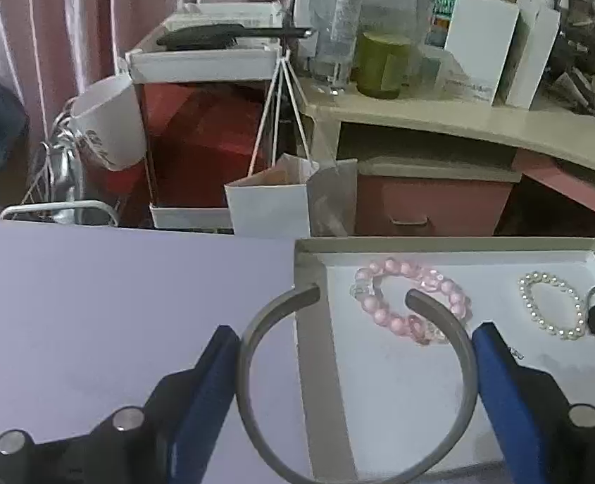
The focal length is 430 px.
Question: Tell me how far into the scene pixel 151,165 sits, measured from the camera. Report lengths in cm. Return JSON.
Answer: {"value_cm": 62.5}

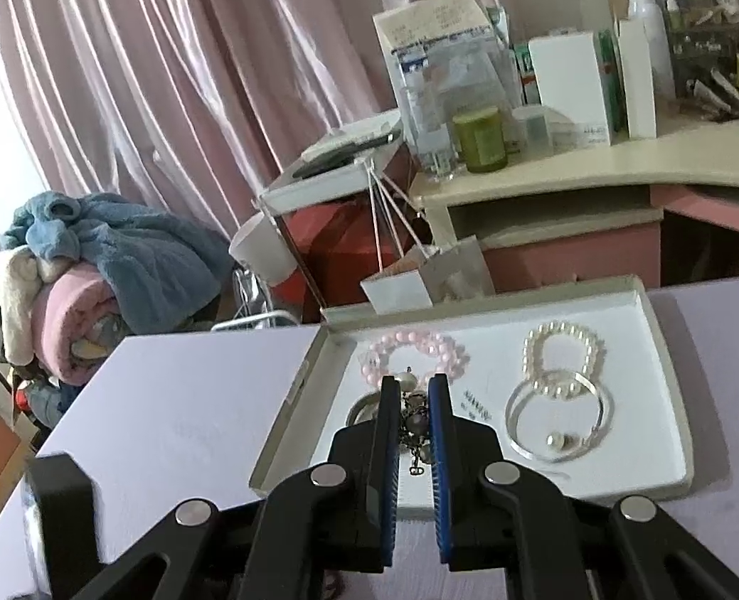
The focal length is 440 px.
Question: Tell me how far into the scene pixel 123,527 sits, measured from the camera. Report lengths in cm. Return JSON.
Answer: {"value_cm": 33.9}

